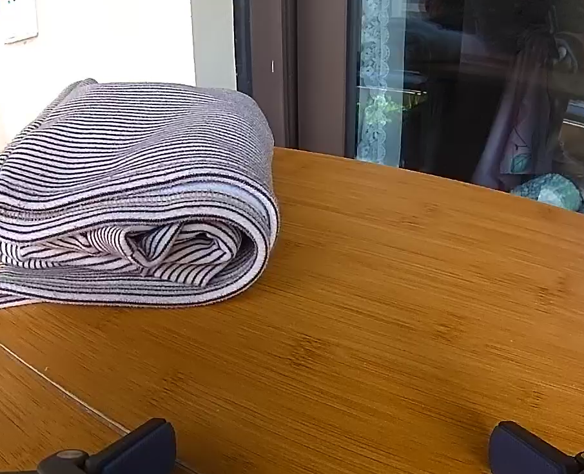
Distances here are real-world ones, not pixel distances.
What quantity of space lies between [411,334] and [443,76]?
48.8 centimetres

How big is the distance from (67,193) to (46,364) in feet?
0.247

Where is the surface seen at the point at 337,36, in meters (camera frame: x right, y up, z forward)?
(0.052, 0.253, 0.563)

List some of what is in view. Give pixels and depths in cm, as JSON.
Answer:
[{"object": "folded striped garment", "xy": [132, 198], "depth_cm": 20.0}]

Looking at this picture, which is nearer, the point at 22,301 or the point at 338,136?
the point at 22,301

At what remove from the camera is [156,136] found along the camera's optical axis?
0.768 feet

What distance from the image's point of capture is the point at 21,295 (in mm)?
206

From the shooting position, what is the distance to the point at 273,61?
1.899 feet

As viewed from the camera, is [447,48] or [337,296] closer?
[337,296]

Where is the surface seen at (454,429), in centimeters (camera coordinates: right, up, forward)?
(5.4, -6.4, 14.5)

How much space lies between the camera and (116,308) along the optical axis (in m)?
0.213

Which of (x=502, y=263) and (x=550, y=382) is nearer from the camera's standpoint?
(x=550, y=382)

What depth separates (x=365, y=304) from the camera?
0.207m

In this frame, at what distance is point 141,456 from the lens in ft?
0.346

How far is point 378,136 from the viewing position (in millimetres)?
654

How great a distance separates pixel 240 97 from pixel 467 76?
1.252 feet

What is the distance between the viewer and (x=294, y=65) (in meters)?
0.594

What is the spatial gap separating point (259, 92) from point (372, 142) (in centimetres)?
17.2
